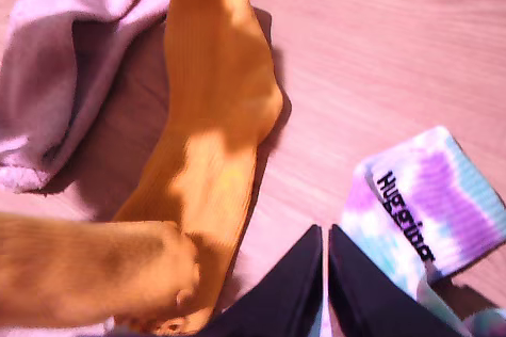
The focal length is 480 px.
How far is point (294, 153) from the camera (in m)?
0.294
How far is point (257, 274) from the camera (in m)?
0.265
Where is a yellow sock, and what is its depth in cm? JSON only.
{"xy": [44, 273], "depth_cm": 17.0}
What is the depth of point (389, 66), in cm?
31.1
